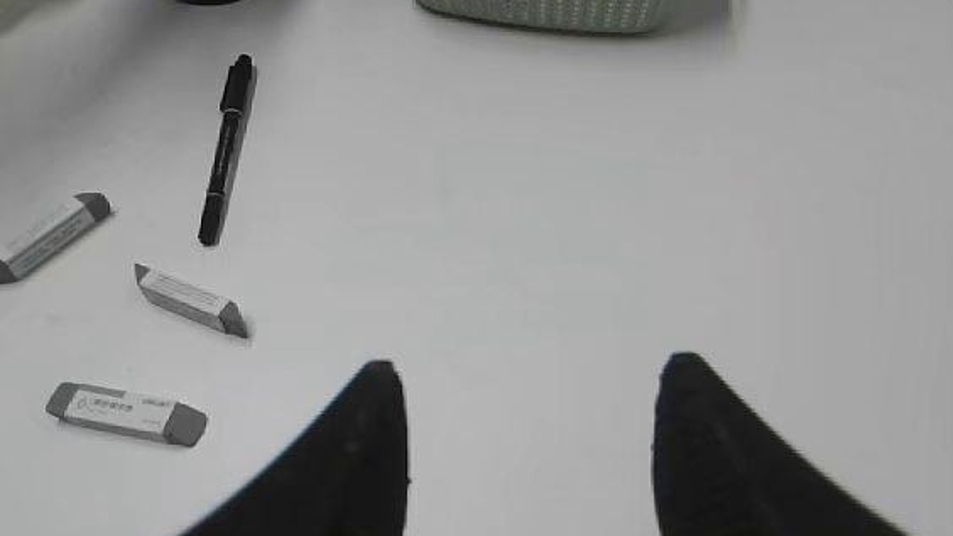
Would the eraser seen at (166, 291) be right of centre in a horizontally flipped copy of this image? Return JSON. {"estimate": "yes"}
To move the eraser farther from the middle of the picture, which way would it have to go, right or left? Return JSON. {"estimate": "left"}
